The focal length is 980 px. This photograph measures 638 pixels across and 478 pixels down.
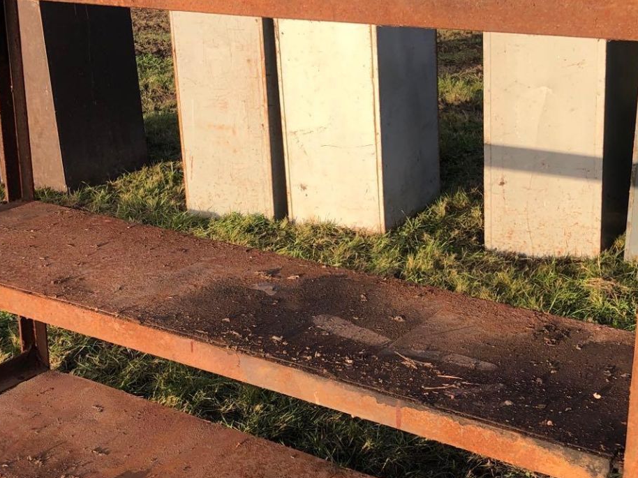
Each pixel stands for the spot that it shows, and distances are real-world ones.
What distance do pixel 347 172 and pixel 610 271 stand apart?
150cm

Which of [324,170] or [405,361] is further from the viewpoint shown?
[324,170]

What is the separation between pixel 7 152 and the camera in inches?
129

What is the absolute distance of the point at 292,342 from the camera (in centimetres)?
217

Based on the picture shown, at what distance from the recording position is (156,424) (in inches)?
119

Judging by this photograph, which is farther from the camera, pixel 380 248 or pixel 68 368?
pixel 380 248

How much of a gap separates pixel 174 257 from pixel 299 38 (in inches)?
106

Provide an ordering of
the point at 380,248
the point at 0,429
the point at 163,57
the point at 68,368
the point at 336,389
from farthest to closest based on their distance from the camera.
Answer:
the point at 163,57
the point at 380,248
the point at 68,368
the point at 0,429
the point at 336,389

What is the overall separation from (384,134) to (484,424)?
354 cm

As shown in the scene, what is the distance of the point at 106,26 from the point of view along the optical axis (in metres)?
6.28

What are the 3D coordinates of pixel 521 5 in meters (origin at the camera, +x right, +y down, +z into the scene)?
(0.32, -0.37, 1.58)

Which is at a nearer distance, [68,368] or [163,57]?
[68,368]

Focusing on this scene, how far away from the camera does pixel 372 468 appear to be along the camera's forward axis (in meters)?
3.24

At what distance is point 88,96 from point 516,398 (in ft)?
16.0

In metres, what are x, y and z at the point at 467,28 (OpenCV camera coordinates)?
(0.24, -0.34, 1.63)

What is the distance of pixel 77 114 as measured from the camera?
6.20 metres

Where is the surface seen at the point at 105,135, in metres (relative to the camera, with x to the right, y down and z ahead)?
(-1.39, -0.67, 6.42)

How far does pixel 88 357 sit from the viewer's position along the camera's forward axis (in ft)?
13.1

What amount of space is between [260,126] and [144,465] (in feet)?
10.00

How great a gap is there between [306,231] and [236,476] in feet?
9.13

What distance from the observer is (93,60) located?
6.27 m

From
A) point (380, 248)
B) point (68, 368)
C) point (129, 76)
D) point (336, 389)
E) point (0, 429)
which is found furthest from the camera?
point (129, 76)

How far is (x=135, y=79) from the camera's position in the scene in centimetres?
663
